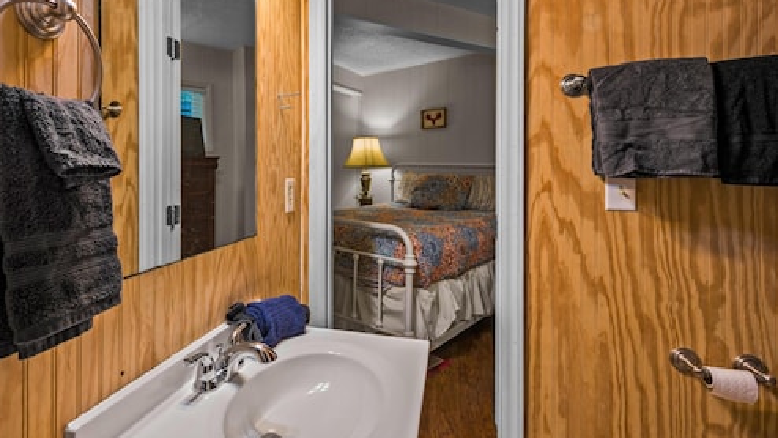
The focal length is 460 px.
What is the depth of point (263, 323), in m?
1.160
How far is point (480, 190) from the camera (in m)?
3.633
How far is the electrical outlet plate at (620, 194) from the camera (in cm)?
124.6
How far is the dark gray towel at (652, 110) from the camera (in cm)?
106.5
